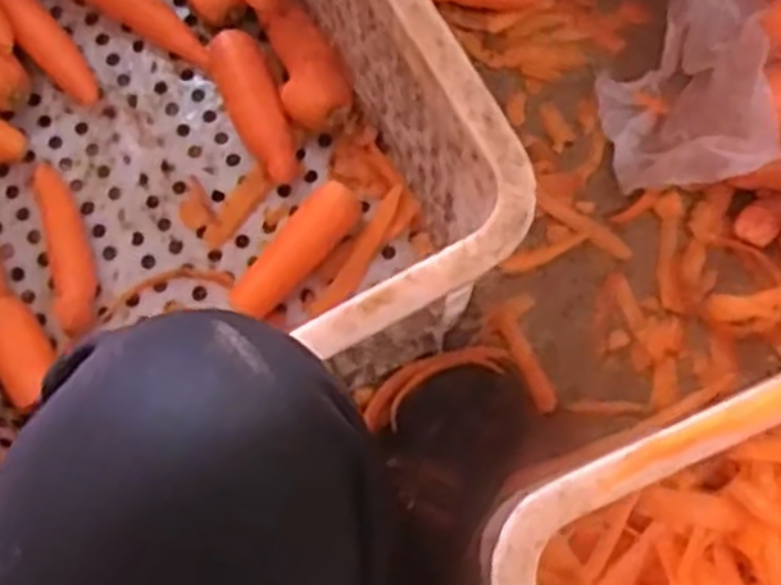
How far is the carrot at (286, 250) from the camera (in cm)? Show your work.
Opposite edges: (351, 189), (241, 313)
Physical size: about 11.7 cm
Apparent size = sqrt((351 - 241)^2 + (313 - 189)^2) = 166 px
Focal length: about 990 px
Depth = focal length * physical size / apparent size = 990 * 11.7 / 166 = 69.8 cm
